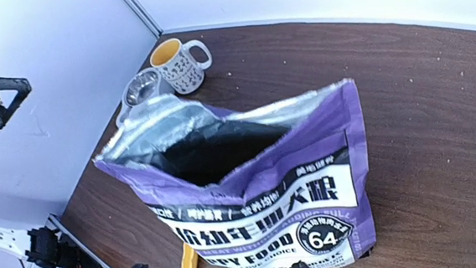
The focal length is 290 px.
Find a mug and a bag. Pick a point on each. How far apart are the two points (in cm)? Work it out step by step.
Mug: pixel (173, 60), depth ≈ 62.3 cm
Bag: pixel (259, 188), depth ≈ 22.1 cm
Gap across the image ≈ 23.2 cm
Depth gap = 62.3 - 22.1 = 40.2 cm
Straight-line distance = √(gap across the image² + depth gap²) = √(23.2² + 40.2²) = 46.4 cm
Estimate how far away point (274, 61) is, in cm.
63.5
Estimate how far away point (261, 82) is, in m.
0.621
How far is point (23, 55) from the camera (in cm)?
63.3
